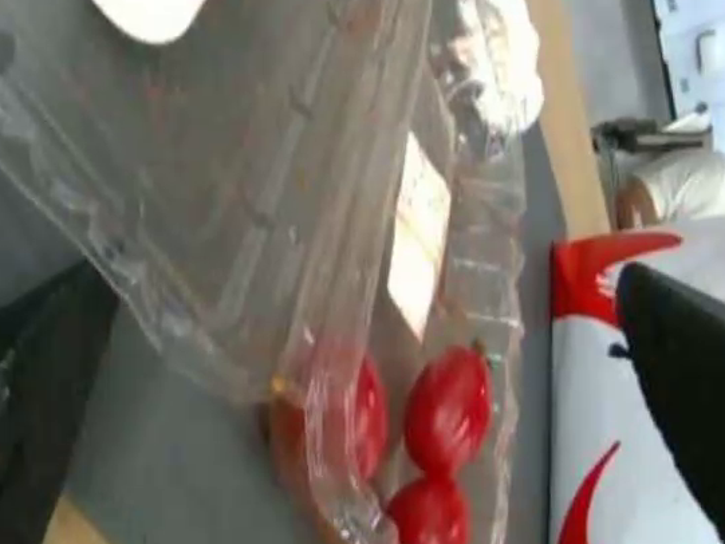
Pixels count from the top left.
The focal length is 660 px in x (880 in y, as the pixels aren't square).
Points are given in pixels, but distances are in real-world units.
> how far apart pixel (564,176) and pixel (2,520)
roughly 54.3 cm
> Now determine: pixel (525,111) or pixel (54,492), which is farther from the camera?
pixel (525,111)
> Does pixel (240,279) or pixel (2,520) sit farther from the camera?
pixel (240,279)
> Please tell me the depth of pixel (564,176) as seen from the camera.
roughly 56.9 cm
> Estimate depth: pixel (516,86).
roughly 32.1 cm
